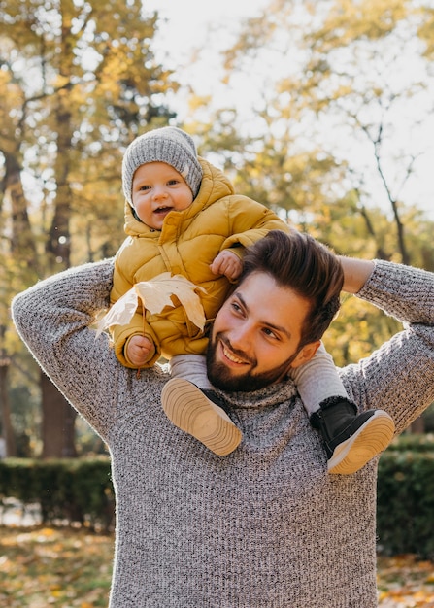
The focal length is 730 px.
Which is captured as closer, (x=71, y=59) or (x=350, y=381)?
(x=350, y=381)

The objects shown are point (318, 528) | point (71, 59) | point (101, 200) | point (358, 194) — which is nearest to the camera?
point (318, 528)

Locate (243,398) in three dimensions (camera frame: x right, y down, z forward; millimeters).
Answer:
(82, 296, 2289)

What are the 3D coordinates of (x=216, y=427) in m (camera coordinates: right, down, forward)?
(0.00, 0.34, 2.01)

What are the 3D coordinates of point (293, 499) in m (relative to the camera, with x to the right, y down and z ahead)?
(0.22, 0.56, 2.11)

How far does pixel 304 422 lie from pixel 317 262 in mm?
505

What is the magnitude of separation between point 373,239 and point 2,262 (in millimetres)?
7040

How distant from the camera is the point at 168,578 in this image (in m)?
2.13

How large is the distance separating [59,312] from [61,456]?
13.0 m

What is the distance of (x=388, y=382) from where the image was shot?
2318mm

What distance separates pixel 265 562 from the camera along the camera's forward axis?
82.1 inches

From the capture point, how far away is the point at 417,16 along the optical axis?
11234 millimetres

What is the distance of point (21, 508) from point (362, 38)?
10515 mm

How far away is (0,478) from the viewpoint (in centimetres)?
1445

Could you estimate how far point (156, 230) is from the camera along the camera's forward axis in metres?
2.44

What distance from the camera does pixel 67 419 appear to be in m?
14.6

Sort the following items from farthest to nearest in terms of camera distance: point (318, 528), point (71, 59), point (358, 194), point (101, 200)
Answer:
point (358, 194), point (101, 200), point (71, 59), point (318, 528)

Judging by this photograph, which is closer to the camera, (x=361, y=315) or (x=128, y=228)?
(x=128, y=228)

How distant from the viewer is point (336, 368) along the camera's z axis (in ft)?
7.72

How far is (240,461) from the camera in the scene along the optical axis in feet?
7.06

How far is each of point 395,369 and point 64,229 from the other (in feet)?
33.2

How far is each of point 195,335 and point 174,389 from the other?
14.4 inches

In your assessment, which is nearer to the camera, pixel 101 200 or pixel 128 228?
pixel 128 228
